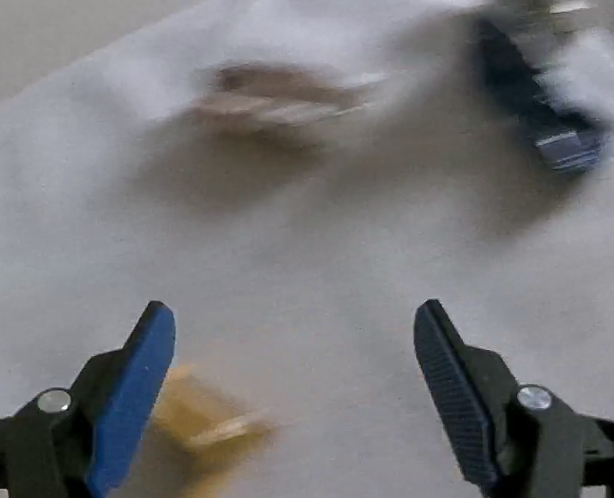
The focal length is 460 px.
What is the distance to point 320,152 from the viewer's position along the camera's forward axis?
26.5 centimetres

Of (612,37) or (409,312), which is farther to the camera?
(612,37)

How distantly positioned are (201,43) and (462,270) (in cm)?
26.5

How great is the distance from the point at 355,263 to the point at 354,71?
0.466ft

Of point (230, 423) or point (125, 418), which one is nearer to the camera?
point (125, 418)

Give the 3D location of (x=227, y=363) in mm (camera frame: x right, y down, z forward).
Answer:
(-38, 56, 216)

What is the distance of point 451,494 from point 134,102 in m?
0.321

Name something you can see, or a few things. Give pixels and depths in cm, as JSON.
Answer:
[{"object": "cloth-covered worktop", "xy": [373, 261], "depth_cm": 22.9}]

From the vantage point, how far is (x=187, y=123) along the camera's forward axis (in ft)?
0.969

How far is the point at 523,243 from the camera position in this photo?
0.219m

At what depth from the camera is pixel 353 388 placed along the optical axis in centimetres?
20.2

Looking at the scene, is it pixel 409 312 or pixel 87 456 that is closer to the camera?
pixel 87 456

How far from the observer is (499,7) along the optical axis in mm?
288

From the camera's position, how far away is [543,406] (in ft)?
0.247

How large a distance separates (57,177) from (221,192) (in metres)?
0.133

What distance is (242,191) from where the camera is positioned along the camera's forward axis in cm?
26.2

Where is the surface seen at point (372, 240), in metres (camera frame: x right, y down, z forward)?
(0.033, -0.004, 0.234)

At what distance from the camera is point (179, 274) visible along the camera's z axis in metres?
0.243
